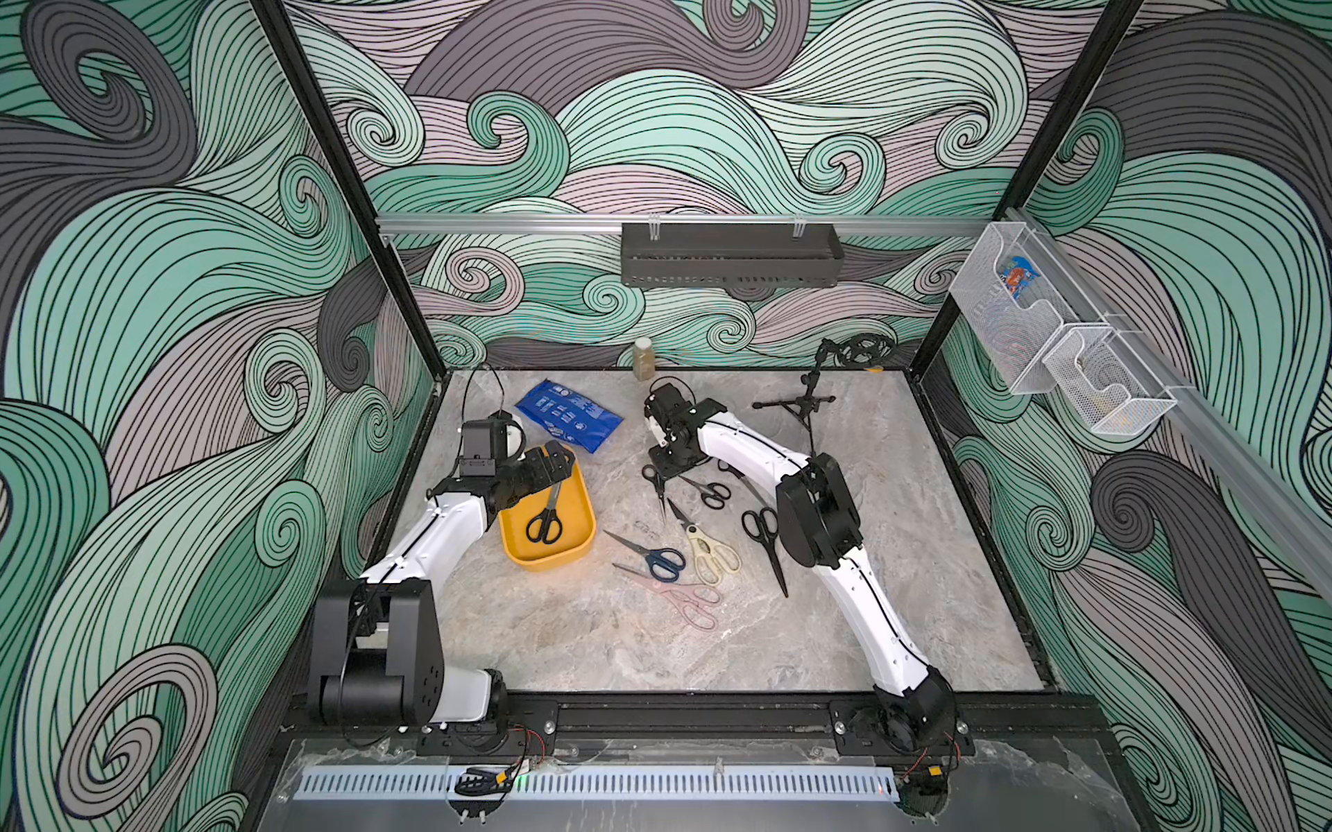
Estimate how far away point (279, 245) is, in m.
0.758
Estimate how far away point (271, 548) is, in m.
0.737
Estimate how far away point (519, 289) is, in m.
1.114
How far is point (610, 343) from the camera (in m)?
1.207
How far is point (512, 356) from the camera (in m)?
1.257
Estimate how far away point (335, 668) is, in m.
0.424
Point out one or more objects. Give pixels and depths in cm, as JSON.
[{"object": "blue handled scissors", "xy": [664, 564], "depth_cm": 91.1}, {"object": "black base rail", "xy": [1015, 725], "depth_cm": 75.9}, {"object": "blue snack packet", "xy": [570, 417], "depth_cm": 110.6}, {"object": "pink handled scissors", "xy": [695, 601], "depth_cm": 87.1}, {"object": "white perforated cable duct", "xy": [332, 783], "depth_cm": 70.5}, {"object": "small beige bottle", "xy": [645, 358], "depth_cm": 115.9}]
